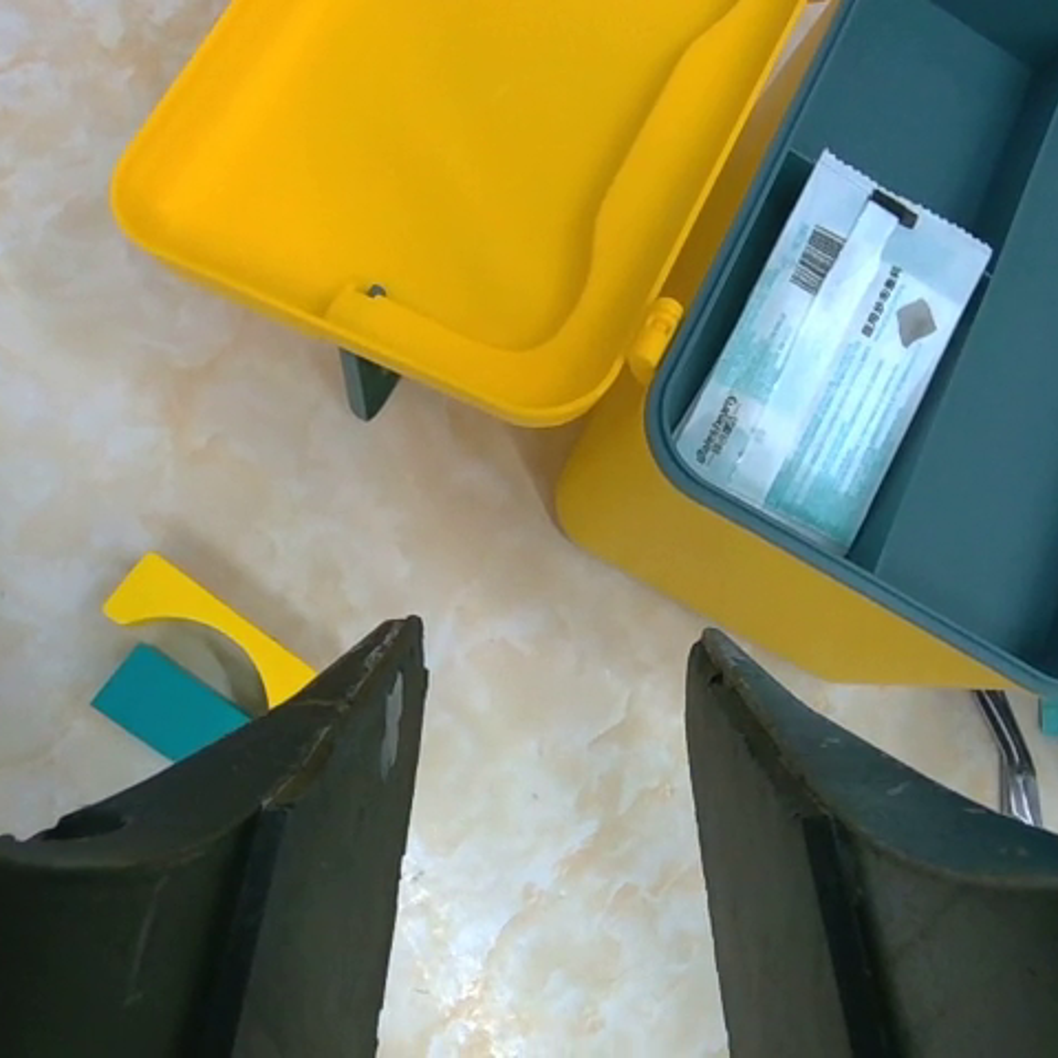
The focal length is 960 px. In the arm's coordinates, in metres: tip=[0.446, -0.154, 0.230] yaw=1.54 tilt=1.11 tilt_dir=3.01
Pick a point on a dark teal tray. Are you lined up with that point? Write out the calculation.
Dark teal tray: at (1001, 104)
Going straight down, the gripper lands at: (427, 707)
Gap right in the image ≈ 0.178 m
Gap up in the image ≈ 0.200 m
Image right, in the arm's axes = (cos(yaw), sin(yaw)) = (cos(1.54), sin(1.54)) = (0.031, 1.000)
Image up, in the arm's axes = (-sin(yaw), cos(yaw)) = (-1.000, 0.031)
Move = gap right * image right + gap up * image up = 0.178 * (0.031, 1.000) + 0.200 * (-1.000, 0.031) = (-0.194, 0.184) m
Target = tip + move = (0.446, -0.154) + (-0.194, 0.184) = (0.252, 0.030) m
Distance to move = sqrt((-0.194)^2 + 0.184^2) = 0.267 m
Lined up (within 0.02 m)? 0.267 >= 0.02, so no
